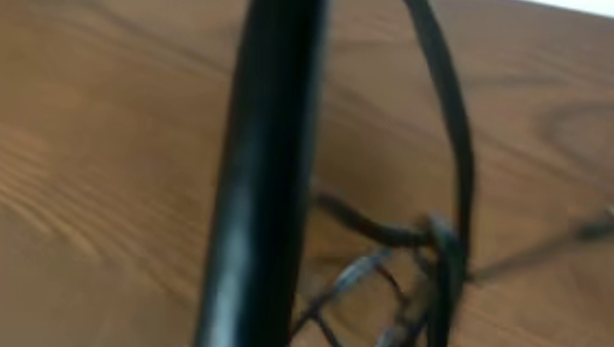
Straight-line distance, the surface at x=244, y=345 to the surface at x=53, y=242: 62.2 cm.
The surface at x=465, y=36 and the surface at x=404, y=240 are 19.0 cm apart.
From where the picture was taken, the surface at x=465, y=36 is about 62.3 cm away.
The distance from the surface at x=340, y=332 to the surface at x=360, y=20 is 28.2 cm.
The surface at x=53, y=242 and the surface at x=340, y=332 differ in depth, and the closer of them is the surface at x=340, y=332.
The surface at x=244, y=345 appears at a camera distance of 6.3 cm.
